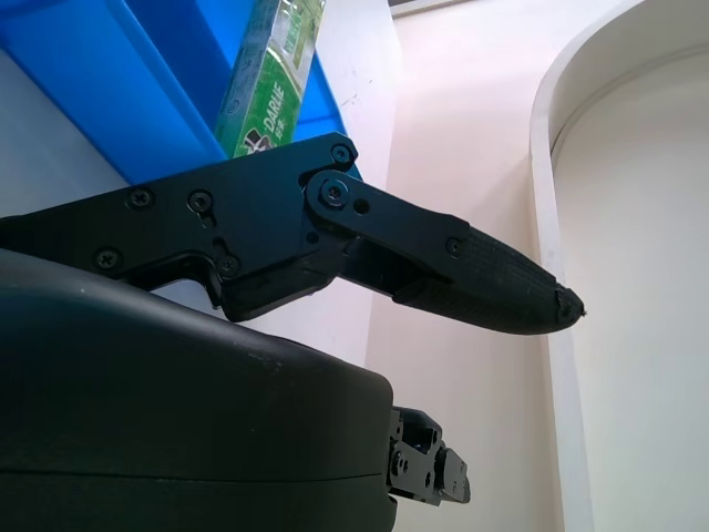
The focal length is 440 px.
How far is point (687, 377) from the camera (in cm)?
65.4
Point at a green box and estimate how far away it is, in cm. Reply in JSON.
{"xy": [267, 94], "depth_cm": 23.5}
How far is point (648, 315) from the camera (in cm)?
70.6
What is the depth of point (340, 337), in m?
0.517
